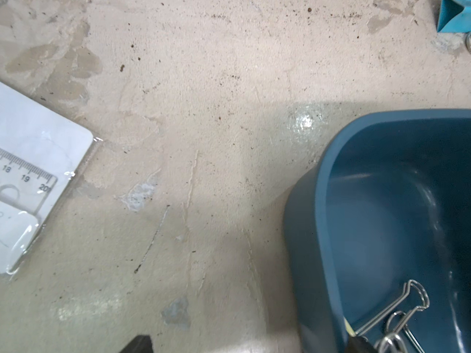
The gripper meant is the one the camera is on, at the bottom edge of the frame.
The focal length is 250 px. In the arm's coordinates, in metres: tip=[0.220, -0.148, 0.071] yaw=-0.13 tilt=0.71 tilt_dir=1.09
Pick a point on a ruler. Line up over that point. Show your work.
Ruler: pixel (12, 180)
Spot straight below the gripper: (228, 317)
Error right in the image ≈ -0.112 m
Error up in the image ≈ 0.069 m
Image right, in the arm's axes = (cos(yaw), sin(yaw)) = (cos(-0.13), sin(-0.13)) = (0.992, -0.130)
Image up, in the arm's axes = (-sin(yaw), cos(yaw)) = (0.130, 0.992)
Move = error right · image right + error up · image up = -0.112 · (0.992, -0.130) + 0.069 · (0.130, 0.992) = (-0.102, 0.083) m
Goal = tip + move = (0.220, -0.148) + (-0.102, 0.083) = (0.118, -0.065) m
Length of the move = √((-0.102)² + 0.083²) = 0.132 m
Lined up to begin with (within 0.02 m)? 0.132 ≥ 0.02, so no
